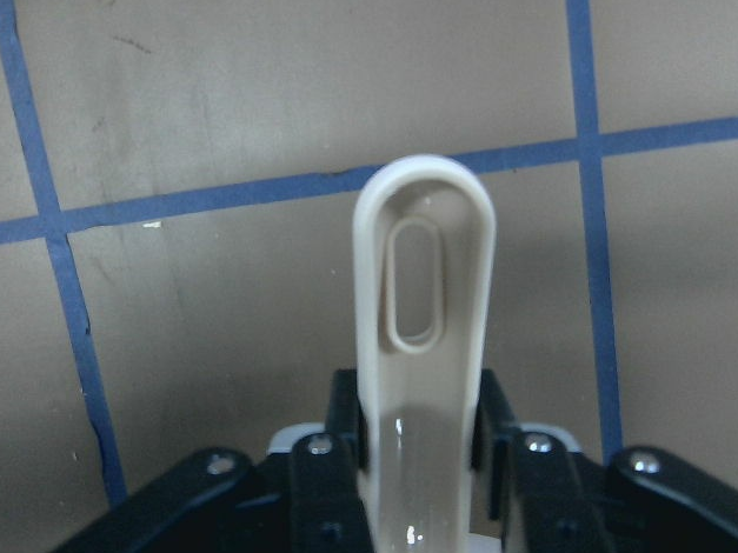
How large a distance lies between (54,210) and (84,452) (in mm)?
115

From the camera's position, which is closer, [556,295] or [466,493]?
[466,493]

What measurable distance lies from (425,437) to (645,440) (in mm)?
151

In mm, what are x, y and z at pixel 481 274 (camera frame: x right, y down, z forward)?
(30, 0, 145)

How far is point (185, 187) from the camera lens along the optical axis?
0.242 meters

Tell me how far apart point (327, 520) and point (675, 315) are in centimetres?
21.6

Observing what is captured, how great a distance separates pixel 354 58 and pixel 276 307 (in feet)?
0.377

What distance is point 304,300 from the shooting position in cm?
24.8

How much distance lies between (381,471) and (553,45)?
187 mm

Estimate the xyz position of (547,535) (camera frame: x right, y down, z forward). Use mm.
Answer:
(26, 38, 80)

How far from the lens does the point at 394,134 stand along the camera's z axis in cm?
23.7

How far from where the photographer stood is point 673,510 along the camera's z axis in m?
0.095

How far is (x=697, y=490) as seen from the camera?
3.75 inches

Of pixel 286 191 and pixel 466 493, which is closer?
pixel 466 493

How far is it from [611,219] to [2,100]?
27.7cm

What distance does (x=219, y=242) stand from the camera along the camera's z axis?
0.805ft

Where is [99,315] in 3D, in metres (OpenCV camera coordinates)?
(-0.124, 0.018, 0.251)

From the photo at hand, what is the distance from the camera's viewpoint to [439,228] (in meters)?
0.145

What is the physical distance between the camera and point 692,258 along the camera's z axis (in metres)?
0.241

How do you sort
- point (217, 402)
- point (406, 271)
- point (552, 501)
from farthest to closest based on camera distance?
1. point (217, 402)
2. point (406, 271)
3. point (552, 501)

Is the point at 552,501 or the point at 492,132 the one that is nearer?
the point at 552,501

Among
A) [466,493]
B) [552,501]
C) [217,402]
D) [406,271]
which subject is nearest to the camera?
[552,501]

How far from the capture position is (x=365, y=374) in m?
0.137
